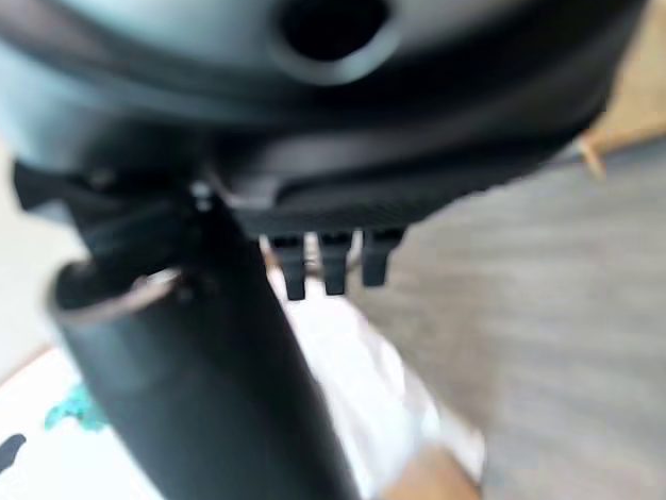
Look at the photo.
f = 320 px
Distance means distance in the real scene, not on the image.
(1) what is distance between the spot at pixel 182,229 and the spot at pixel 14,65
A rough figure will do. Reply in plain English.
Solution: The vector from the spot at pixel 182,229 to the spot at pixel 14,65 has a length of 31 mm.
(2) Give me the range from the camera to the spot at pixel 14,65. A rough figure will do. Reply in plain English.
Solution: In this image, the depth of the spot at pixel 14,65 is roughly 43 mm.
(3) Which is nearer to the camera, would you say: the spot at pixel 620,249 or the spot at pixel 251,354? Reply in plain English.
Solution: Between the spot at pixel 620,249 and the spot at pixel 251,354, the one more in the foreground is the spot at pixel 251,354.
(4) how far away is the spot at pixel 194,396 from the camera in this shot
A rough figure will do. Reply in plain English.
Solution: The depth of the spot at pixel 194,396 is 62 mm.
